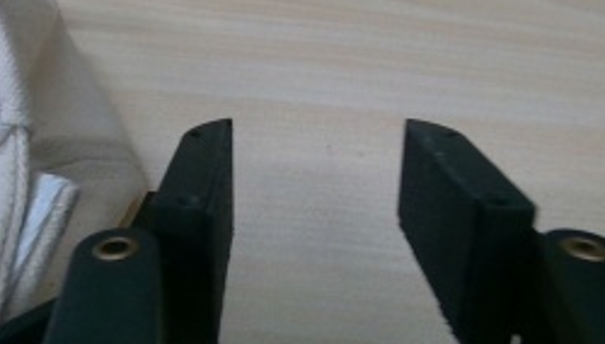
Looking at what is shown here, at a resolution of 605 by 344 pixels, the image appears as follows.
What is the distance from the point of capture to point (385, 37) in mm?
196

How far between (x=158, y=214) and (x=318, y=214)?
9.4 centimetres

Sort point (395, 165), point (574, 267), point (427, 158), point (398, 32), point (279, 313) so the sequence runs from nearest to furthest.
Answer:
point (574, 267) → point (427, 158) → point (279, 313) → point (395, 165) → point (398, 32)

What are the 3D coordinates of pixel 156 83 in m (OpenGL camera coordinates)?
(-0.052, 0.032, -0.184)

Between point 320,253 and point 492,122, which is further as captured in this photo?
point 492,122

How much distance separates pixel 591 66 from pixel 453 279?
0.15 metres

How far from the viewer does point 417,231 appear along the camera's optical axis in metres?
0.10

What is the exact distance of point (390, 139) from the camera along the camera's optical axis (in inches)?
6.92

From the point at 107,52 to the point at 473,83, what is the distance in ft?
0.44

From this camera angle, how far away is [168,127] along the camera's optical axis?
0.577 ft

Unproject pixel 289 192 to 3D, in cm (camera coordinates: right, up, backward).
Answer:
(-0.4, -0.6, -16.6)

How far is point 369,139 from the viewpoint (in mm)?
176

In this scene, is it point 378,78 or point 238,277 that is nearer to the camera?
point 238,277

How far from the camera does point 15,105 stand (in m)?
0.08

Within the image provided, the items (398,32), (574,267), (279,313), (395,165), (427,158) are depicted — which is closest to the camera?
(574,267)

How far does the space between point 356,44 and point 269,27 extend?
3.4 centimetres

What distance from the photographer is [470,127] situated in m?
0.18

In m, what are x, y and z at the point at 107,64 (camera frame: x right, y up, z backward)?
(-0.072, 0.040, -0.187)

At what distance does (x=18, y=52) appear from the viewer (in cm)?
8.5

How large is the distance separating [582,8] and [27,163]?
20.5cm

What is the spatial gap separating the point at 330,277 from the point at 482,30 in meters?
0.11

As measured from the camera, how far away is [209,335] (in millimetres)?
79

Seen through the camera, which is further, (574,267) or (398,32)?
(398,32)
